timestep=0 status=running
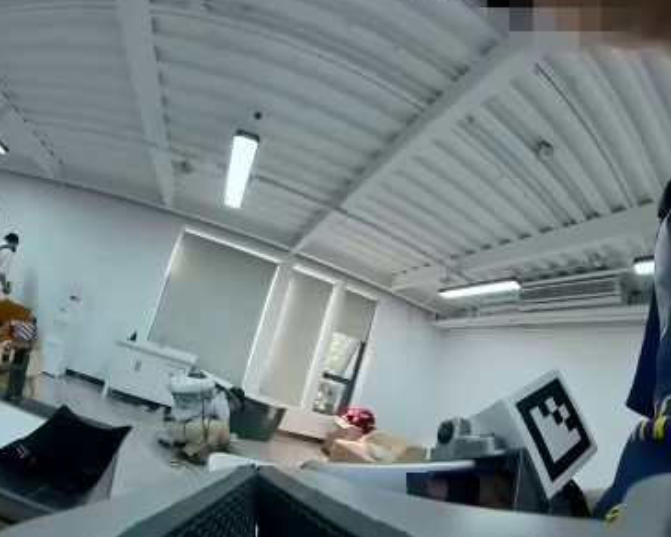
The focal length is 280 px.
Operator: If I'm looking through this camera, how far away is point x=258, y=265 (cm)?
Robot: about 418 cm
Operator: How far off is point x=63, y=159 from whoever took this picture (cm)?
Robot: about 271 cm
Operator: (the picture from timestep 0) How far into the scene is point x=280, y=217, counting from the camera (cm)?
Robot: about 377 cm
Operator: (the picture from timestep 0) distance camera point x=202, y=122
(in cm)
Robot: about 226 cm
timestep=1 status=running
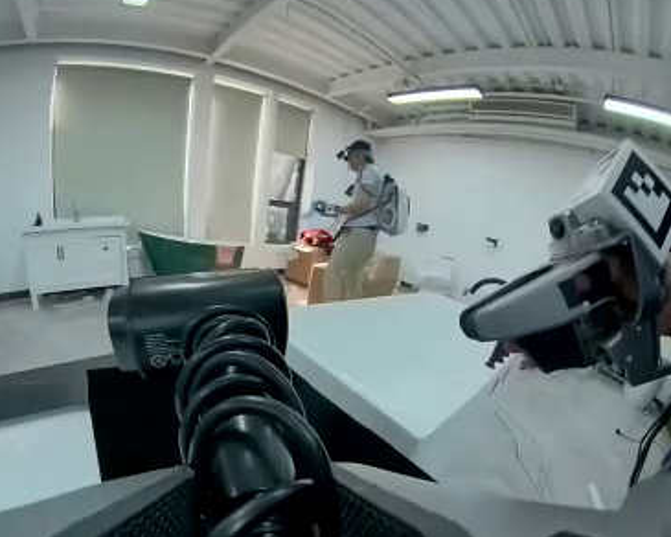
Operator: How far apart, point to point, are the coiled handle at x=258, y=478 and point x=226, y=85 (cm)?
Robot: about 422 cm
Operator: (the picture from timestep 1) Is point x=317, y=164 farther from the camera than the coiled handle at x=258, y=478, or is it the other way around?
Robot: point x=317, y=164
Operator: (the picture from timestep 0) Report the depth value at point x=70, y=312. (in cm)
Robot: about 252 cm
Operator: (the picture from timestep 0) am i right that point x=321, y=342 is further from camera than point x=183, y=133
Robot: yes
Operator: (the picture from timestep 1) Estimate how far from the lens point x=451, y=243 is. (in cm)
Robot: about 464 cm
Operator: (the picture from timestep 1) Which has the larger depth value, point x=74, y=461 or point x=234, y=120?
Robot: point x=234, y=120
